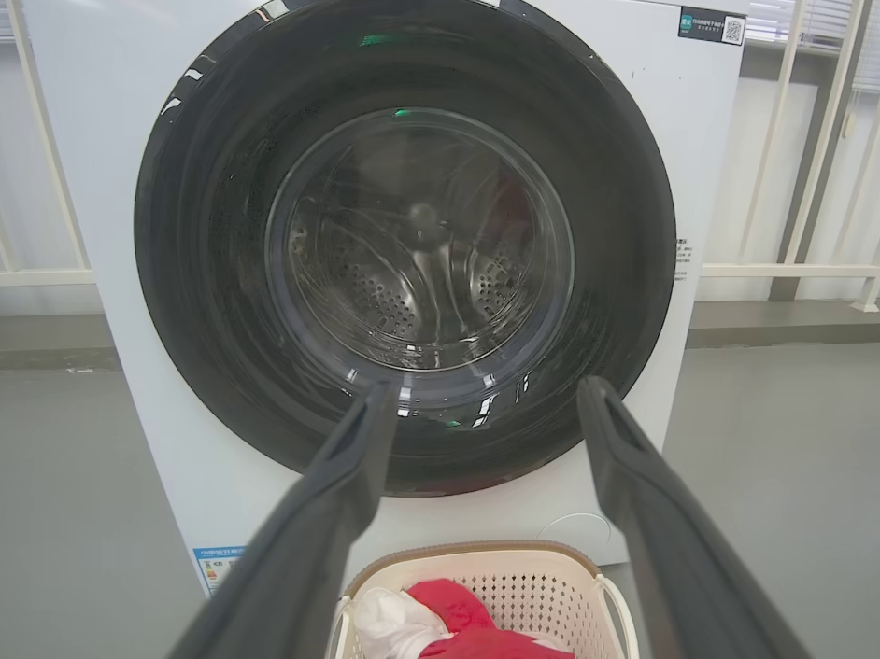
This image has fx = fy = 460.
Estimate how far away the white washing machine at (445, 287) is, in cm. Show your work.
True span ≈ 60.1 cm
Endpoints: (99, 287), (693, 287)
Apparent span = 693 - 99 = 594 px
Depth = focal length * true span / apparent span = 460 * 60.1 / 594 = 46.5 cm
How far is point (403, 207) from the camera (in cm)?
45.7
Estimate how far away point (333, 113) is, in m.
0.38
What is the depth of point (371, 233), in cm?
46.9
